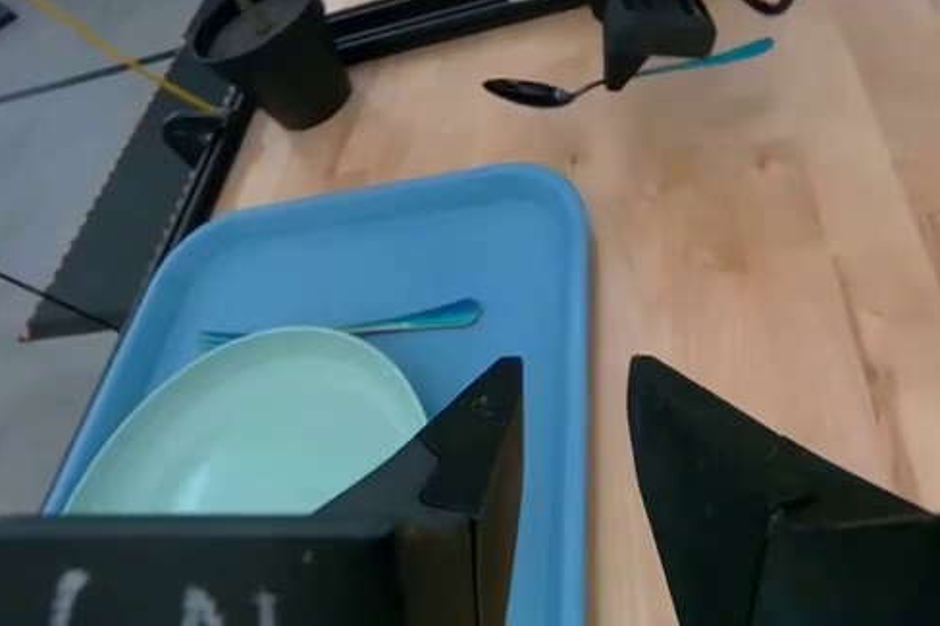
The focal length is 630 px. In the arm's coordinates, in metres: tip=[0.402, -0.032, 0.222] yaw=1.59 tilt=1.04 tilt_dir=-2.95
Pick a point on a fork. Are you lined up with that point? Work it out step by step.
Fork: pixel (432, 318)
Going straight down, the gripper lands at: (690, 623)
Gap right in the picture ≈ -0.137 m
Gap up in the picture ≈ 0.187 m
Picture right, in the arm's axes = (cos(yaw), sin(yaw)) = (cos(1.59), sin(1.59)) = (-0.019, 1.000)
Picture up, in the arm's axes = (-sin(yaw), cos(yaw)) = (-1.000, -0.019)
Move = gap right * picture right + gap up * picture up = -0.137 * (-0.019, 1.000) + 0.187 * (-1.000, -0.019) = (-0.184, -0.141) m
Goal = tip + move = (0.402, -0.032) + (-0.184, -0.141) = (0.218, -0.173) m
Length of the move = sqrt((-0.184)^2 + (-0.141)^2) = 0.232 m
Lined up (within 0.02 m)? 0.232 >= 0.02, so no
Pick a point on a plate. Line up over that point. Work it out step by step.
Plate: pixel (249, 422)
Going straight down, the gripper lands at: (690, 623)
Gap right in the picture ≈ -0.267 m
Gap up in the picture ≈ 0.130 m
Picture right, in the arm's axes = (cos(yaw), sin(yaw)) = (cos(1.59), sin(1.59)) = (-0.019, 1.000)
Picture up, in the arm's axes = (-sin(yaw), cos(yaw)) = (-1.000, -0.019)
Move = gap right * picture right + gap up * picture up = -0.267 * (-0.019, 1.000) + 0.130 * (-1.000, -0.019) = (-0.125, -0.269) m
Goal = tip + move = (0.402, -0.032) + (-0.125, -0.269) = (0.277, -0.301) m
Length of the move = sqrt((-0.125)^2 + (-0.269)^2) = 0.297 m
Lined up before the move (within 0.02 m)? 0.297 >= 0.02, so no
